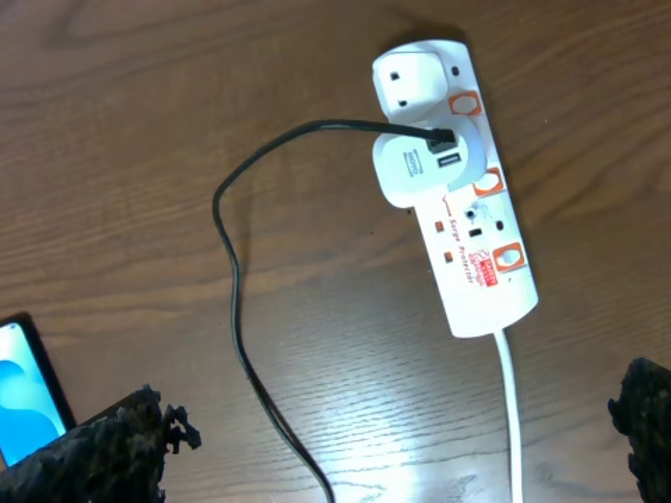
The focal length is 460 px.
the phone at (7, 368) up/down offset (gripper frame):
down by 183mm
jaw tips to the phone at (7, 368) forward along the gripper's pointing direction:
236mm
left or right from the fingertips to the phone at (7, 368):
left
